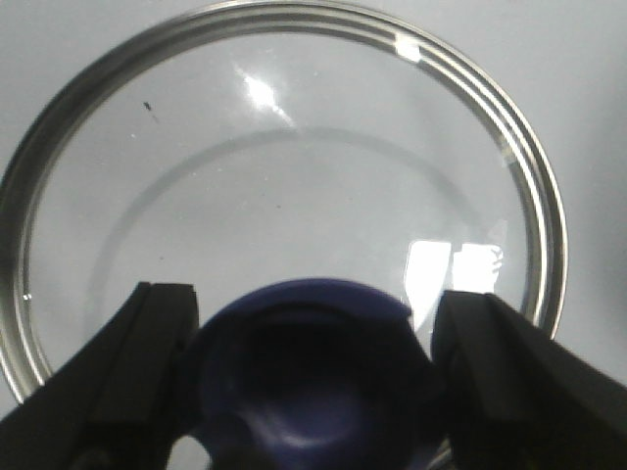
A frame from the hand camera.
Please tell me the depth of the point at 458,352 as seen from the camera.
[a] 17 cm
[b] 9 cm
b

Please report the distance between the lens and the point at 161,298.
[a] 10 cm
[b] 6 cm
a

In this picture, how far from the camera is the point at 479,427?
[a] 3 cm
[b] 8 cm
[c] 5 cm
b

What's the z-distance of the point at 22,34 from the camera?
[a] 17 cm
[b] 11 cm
a

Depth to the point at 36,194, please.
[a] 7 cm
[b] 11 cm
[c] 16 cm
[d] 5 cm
c

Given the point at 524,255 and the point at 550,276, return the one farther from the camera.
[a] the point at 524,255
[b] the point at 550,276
a

